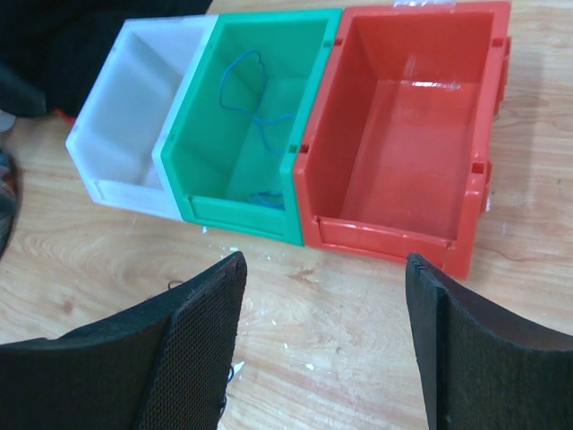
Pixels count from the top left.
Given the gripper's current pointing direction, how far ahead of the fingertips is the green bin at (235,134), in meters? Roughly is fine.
0.21m
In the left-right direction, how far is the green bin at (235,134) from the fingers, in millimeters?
96mm left
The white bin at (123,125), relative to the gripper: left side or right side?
left
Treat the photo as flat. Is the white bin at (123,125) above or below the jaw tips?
above
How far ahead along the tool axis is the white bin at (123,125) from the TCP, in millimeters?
239mm
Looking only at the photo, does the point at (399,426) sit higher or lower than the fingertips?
lower
